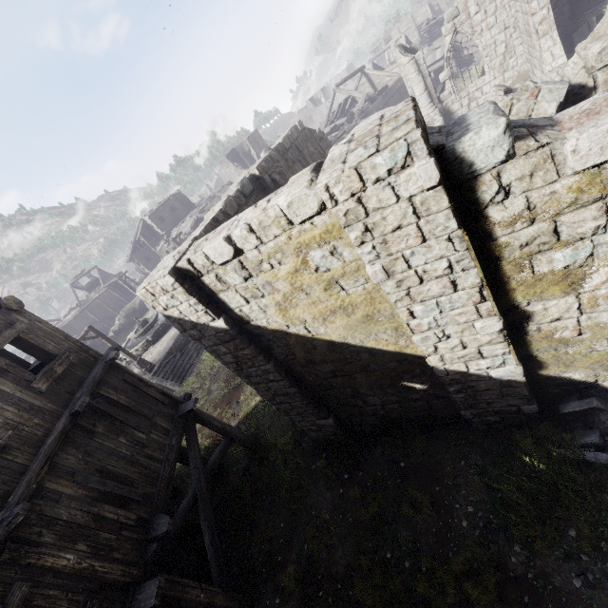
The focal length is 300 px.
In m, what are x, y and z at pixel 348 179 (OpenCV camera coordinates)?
(0.53, -1.49, 3.62)

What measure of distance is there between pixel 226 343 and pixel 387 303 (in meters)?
3.71

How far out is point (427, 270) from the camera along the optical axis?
14.0 ft

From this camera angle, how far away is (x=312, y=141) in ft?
45.5

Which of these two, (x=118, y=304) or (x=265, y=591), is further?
(x=118, y=304)

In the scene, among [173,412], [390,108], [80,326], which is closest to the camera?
[390,108]

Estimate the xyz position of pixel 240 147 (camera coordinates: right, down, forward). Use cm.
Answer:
(-1107, -2737, 5325)

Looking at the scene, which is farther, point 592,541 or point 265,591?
point 265,591

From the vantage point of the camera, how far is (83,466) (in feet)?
21.8

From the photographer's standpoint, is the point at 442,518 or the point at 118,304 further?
the point at 118,304

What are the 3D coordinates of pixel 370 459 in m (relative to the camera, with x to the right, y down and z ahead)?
(1.88, 4.41, 8.64)

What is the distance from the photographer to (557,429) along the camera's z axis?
19.2 feet

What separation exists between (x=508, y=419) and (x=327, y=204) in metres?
5.96

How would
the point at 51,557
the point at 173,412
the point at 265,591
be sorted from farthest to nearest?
the point at 173,412
the point at 265,591
the point at 51,557

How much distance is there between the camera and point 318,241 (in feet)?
15.3

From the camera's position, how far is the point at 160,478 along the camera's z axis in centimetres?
791

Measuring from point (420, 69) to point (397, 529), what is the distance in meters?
22.0

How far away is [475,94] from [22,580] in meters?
26.0

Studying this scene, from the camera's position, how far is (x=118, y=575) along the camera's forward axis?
19.6 feet

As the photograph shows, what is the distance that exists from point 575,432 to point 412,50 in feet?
69.9

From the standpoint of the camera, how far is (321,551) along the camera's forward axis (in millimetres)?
7770

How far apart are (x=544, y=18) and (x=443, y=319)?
685 inches

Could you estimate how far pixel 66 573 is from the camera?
5.45m
